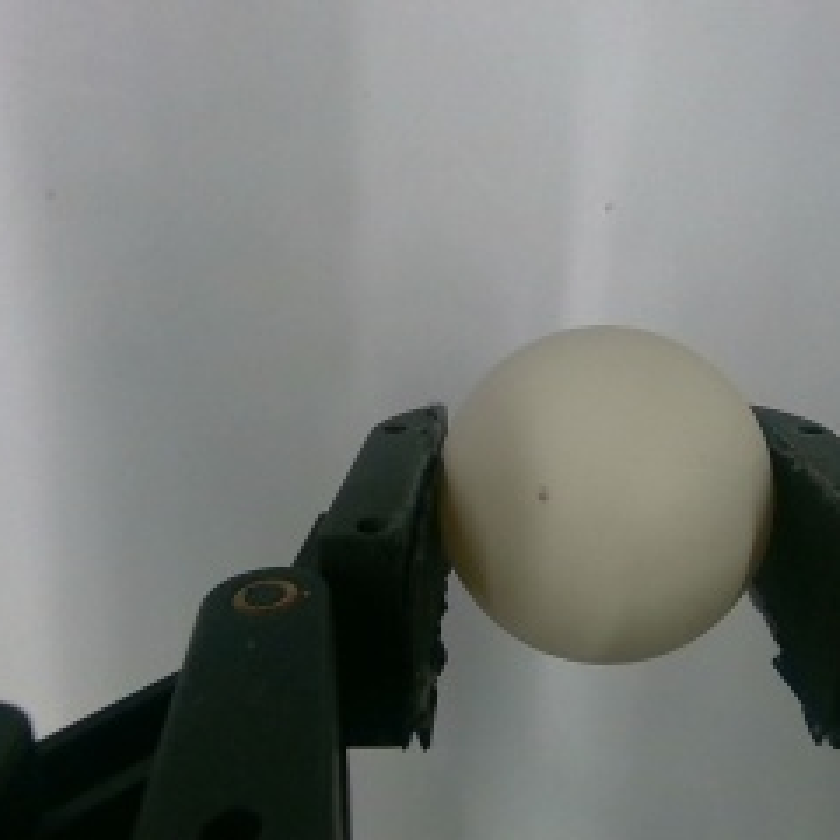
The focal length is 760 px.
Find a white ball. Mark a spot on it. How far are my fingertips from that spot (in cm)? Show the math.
Where the fingertips would meet: pixel (593, 470), depth ≈ 11.4 cm
White ball: pixel (607, 491), depth ≈ 7.2 cm
Forward = object depth - fingertip depth = 7.2 - 11.4 = -4.2 cm
Right of the fingertips ≈ -0.2 cm
Down from the fingertips ≈ -0.1 cm
Distance = √(forward² + right² + down²) = √((-4.2)² + (-0.2)² + (-0.1)²) = 4.2 cm
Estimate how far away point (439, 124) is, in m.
0.170
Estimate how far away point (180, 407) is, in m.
0.187
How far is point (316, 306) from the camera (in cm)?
18.0
